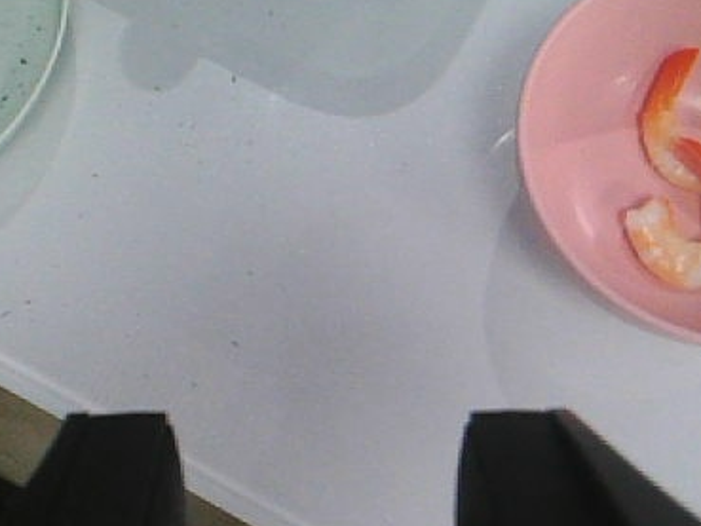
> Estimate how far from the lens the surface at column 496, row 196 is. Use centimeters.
36.5 centimeters
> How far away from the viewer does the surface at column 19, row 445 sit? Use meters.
1.082 meters
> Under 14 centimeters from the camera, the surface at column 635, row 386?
no
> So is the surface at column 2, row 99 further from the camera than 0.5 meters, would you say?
no
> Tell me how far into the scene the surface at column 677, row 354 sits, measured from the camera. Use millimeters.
353 millimeters
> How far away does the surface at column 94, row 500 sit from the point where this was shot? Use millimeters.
93 millimeters
